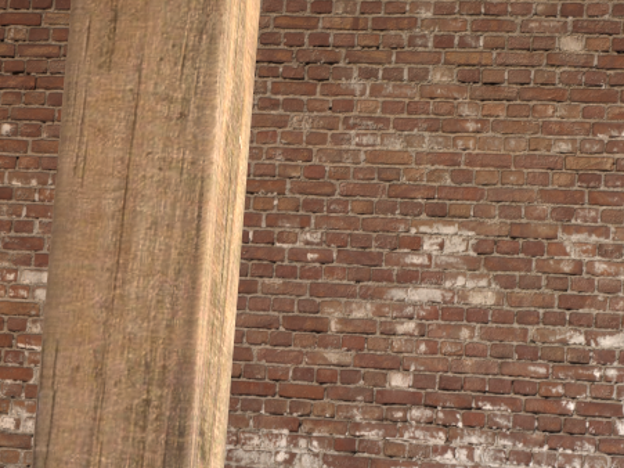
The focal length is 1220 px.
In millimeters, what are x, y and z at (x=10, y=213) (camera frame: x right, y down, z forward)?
(-1230, -77, 5023)

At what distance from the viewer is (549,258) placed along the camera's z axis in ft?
15.3

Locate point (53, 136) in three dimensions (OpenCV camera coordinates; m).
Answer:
(-1.06, -0.39, 5.06)

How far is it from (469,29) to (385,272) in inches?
39.3

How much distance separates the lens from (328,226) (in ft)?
15.8

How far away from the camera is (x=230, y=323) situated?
2.35 meters

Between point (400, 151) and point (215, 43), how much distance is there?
8.79 feet

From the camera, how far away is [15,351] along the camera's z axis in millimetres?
4905

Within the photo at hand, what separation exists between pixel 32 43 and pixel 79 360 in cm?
327

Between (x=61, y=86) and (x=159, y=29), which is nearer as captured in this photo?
(x=159, y=29)

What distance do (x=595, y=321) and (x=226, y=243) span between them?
8.65 ft

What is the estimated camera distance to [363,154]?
16.0 ft

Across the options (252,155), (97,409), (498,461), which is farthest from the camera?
(252,155)

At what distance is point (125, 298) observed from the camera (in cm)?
214

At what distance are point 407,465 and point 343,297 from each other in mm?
701

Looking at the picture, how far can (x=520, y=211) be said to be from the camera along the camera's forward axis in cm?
473

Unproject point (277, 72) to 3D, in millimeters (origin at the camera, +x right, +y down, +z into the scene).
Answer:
(-141, -630, 4974)

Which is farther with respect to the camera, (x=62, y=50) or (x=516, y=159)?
(x=62, y=50)

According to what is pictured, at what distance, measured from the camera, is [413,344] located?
4684 millimetres

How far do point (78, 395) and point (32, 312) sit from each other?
291 cm

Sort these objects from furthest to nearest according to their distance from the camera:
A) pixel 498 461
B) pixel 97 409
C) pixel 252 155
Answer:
pixel 252 155 > pixel 498 461 > pixel 97 409

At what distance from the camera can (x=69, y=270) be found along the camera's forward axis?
2.17 metres

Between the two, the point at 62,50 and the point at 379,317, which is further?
the point at 62,50
